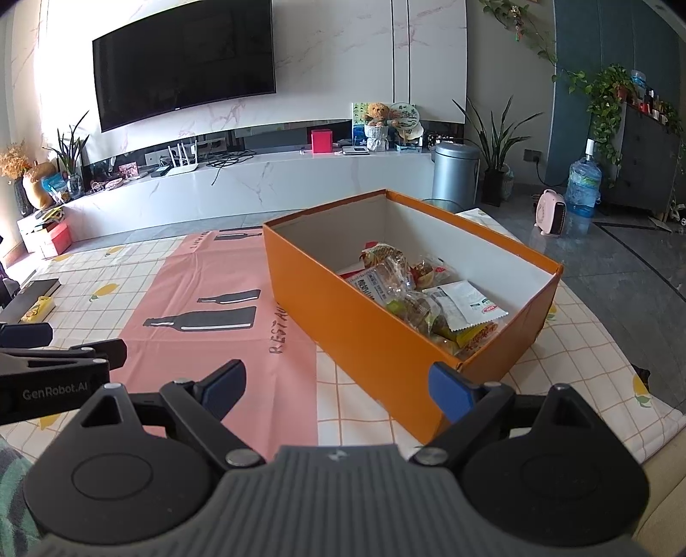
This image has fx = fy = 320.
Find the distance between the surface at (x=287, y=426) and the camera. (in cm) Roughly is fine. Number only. 28
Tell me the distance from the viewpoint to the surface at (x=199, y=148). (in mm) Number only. 1746
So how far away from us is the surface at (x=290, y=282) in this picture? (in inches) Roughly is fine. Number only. 15
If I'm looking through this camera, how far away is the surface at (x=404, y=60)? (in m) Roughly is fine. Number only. 1.54
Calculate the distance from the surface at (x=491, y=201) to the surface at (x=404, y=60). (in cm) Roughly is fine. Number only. 104
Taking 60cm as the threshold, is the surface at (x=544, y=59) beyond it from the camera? yes
